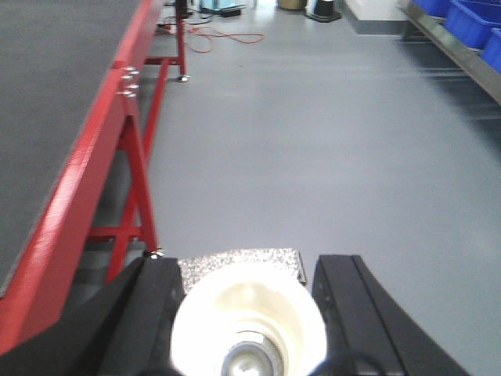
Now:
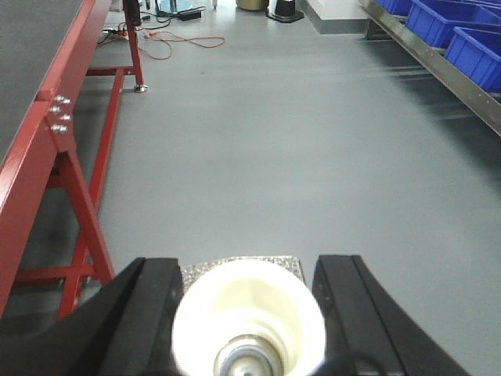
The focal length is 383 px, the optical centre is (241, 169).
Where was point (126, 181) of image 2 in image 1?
[168, 160]
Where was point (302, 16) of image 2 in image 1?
[340, 17]
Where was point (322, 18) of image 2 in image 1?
[359, 18]
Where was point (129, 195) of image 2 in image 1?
[171, 173]
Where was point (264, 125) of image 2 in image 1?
[298, 117]
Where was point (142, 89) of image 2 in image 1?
[184, 79]
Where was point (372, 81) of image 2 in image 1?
[407, 81]
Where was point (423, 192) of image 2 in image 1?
[453, 187]
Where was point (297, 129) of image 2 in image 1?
[330, 122]
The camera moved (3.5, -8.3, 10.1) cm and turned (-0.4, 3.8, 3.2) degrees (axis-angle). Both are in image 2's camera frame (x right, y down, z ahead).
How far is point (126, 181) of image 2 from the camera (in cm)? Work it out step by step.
Match in image 1: (168, 160)
Lens distortion: small
Without the rotation = (168, 160) rotated by (0.4, -3.8, -3.2) degrees = (141, 162)
Shift in y = 162 - 181 = -19 px
Pixels from centre = 162 - 169 = -7 px
Depth = (focal length × move down - pixels from centre × move ahead) / shift = (383 × (-8.3) - (-7) × 10.1) / (-19) = (-3178.9 - (-70.7)) / (-19) = -3108.2 / (-19) = 163.6 cm
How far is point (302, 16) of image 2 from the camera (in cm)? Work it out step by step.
Match in image 1: (340, 17)
Lens distortion: small
Without the rotation = (340, 17) rotated by (0.4, -3.8, -3.2) degrees = (305, 12)
Shift in y = 12 - 16 = -4 px, too small to triangulate
Estimated depth ≈ 315.6 cm
